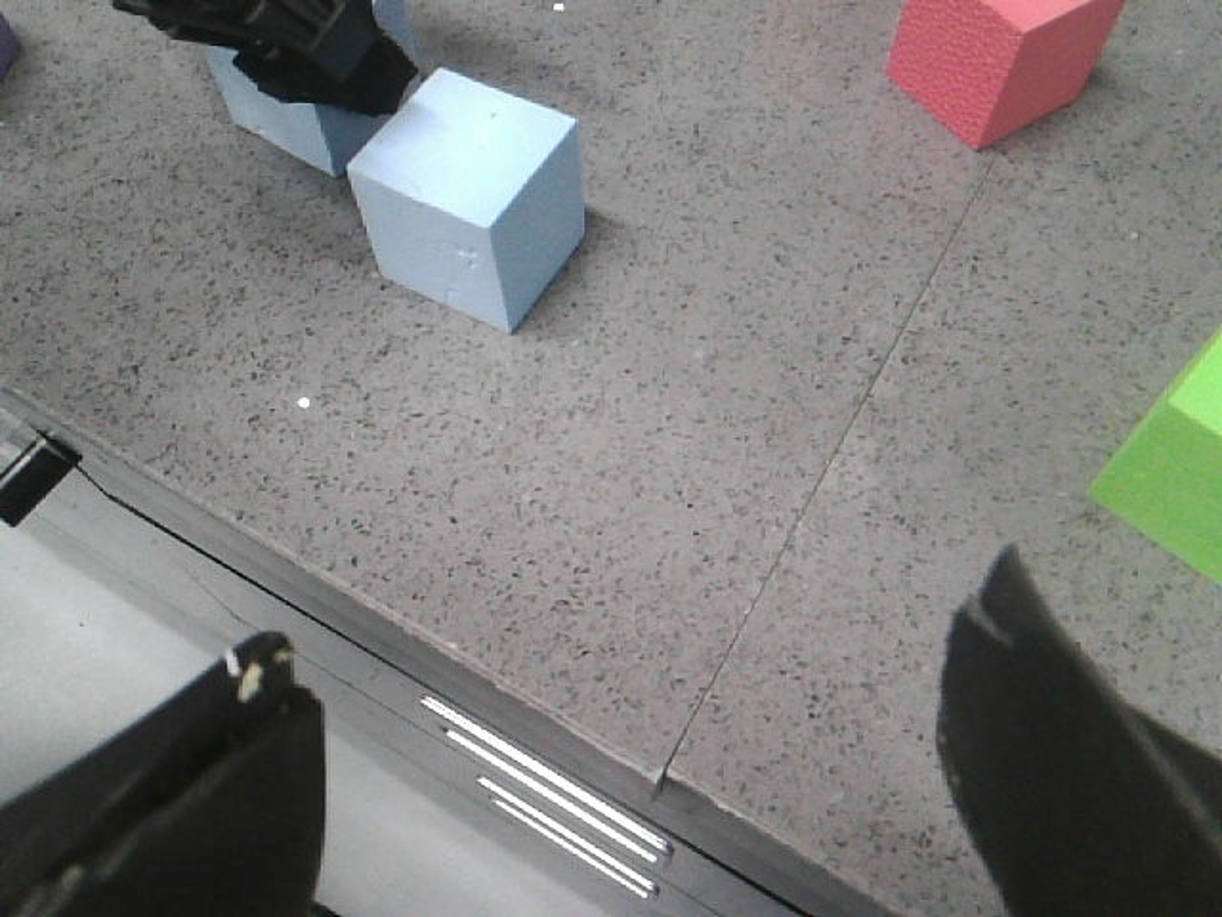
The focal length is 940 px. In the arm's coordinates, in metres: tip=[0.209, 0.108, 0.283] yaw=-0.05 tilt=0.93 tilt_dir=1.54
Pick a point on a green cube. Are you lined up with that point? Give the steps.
Green cube: at (1159, 482)
Where the gripper would land if it went straight down: (645, 890)
Offset right in the image ~ 0.164 m
Offset up in the image ~ 0.109 m
Image right, in the arm's axes = (cos(yaw), sin(yaw)) = (cos(-0.05), sin(-0.05)) = (0.999, -0.050)
Image up, in the arm's axes = (-sin(yaw), cos(yaw)) = (0.050, 0.999)
Move = offset right * image right + offset up * image up = 0.164 * (0.999, -0.050) + 0.109 * (0.050, 0.999) = (0.169, 0.101) m
Goal = tip + move = (0.209, 0.108) + (0.169, 0.101) = (0.378, 0.209) m
Distance to move = sqrt(0.169**2 + 0.101**2) = 0.197 m
Lined up (within 0.02 m)? 0.197 >= 0.02, so no
